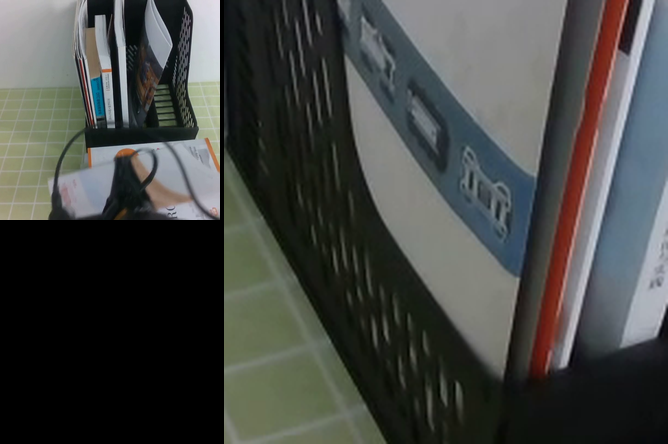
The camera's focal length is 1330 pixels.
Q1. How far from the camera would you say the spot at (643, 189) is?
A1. Approximately 42.0 centimetres.

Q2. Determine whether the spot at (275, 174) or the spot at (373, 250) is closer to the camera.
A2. The spot at (373, 250).

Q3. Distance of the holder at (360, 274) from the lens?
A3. Approximately 54.5 centimetres.

